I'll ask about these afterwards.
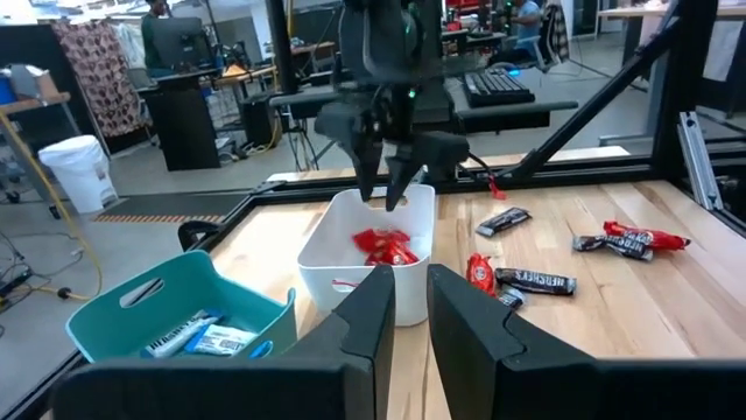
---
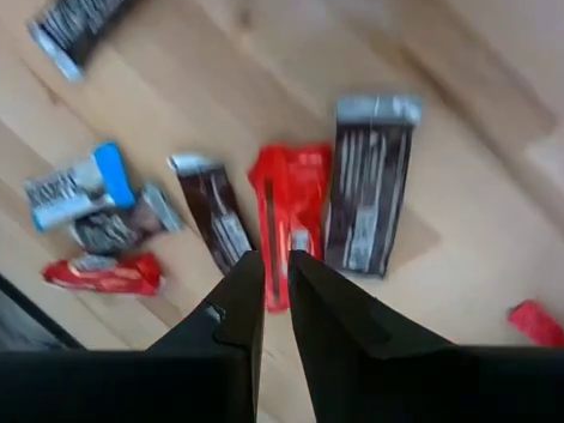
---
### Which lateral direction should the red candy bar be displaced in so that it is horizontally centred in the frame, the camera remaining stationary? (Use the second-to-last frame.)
left

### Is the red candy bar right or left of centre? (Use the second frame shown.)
left

